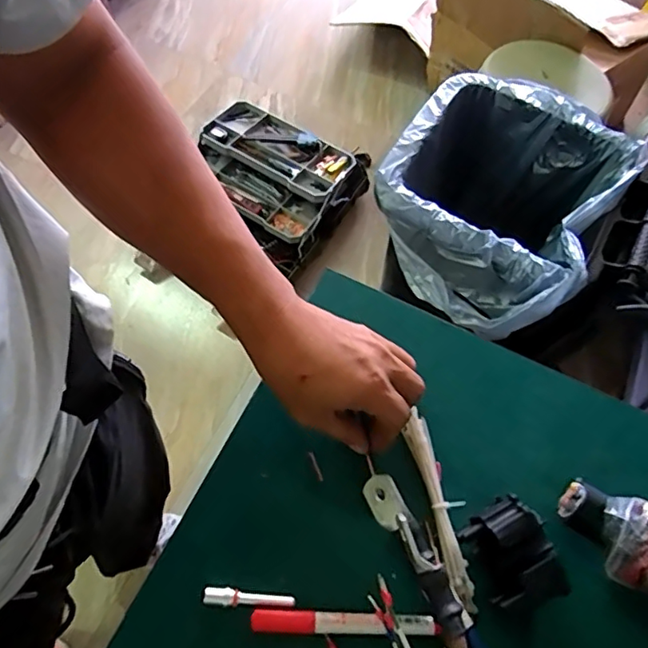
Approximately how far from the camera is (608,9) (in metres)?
1.58

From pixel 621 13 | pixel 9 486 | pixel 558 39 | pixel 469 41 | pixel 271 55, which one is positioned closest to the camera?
pixel 9 486

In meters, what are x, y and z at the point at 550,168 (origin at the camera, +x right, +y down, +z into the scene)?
(0.455, -0.314, 1.057)

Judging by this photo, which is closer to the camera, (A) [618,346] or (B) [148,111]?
(B) [148,111]

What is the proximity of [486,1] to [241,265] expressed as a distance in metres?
1.24

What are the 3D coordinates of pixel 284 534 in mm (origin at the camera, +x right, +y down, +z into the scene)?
(-27, 142, 391)

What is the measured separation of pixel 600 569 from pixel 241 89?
1688 millimetres

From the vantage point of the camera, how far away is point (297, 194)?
51.76 inches

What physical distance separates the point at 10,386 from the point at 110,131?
151 millimetres

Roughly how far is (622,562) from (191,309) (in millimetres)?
1122

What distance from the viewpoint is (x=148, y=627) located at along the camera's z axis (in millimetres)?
361

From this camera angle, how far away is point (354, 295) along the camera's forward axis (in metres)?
0.47

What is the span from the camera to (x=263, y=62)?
1811mm

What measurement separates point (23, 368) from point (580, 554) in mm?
362

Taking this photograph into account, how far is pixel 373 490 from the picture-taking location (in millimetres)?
386

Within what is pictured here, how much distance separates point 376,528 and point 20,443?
0.23 metres

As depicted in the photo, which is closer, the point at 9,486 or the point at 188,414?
the point at 9,486

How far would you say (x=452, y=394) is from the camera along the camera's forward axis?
436mm

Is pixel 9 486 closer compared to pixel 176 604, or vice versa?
pixel 9 486

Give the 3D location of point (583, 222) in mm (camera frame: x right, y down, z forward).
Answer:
(431, -170, 883)

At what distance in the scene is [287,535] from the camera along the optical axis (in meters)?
0.39

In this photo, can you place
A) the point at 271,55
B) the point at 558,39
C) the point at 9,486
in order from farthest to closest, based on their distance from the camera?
the point at 271,55, the point at 558,39, the point at 9,486

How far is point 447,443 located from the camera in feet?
1.39
